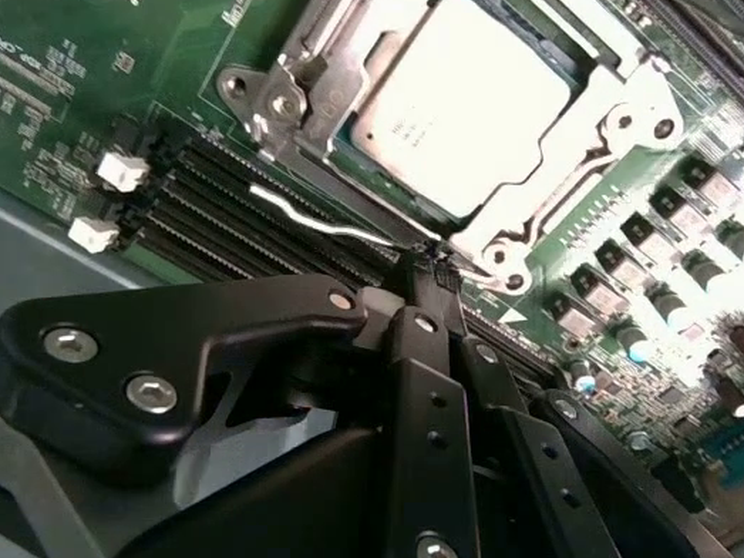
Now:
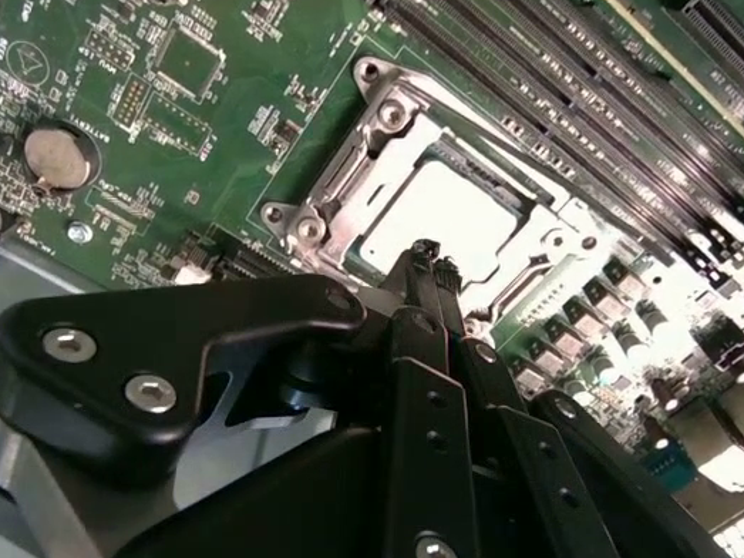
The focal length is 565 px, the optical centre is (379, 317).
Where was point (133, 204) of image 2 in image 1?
[43, 73]
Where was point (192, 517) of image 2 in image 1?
on the gripper
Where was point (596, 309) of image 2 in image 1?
[669, 226]
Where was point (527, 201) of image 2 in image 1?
[583, 62]
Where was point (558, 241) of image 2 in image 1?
[624, 121]
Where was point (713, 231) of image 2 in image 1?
out of view
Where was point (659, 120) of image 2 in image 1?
out of view
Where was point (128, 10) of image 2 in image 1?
out of view
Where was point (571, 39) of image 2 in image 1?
out of view
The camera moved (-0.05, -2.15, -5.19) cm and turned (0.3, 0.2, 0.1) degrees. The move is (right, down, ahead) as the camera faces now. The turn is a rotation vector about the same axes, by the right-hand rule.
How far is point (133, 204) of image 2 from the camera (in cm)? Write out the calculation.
Match in image 1: (43, 73)
Lens distortion: small
Corrected for the turn = (43, 73) rotated by (-0.3, -0.2, -0.1) degrees = (41, 77)
Parallax in y = 77 − 204 = -127 px
Pixels from centre = 77 − 317 = -240 px
Depth = (focal length × move down − pixels from centre × move ahead) / parallax = (565 × (-2.15) − (-240) × (-5.19)) / (-127) = (-1214.75 − 1245.6) / (-127) = -2460.35 / (-127) = 19.4 cm
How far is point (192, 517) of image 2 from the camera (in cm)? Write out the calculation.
Match in image 1: it moves with the camera, so can't triangulate
Depth ≈ 6.4 cm
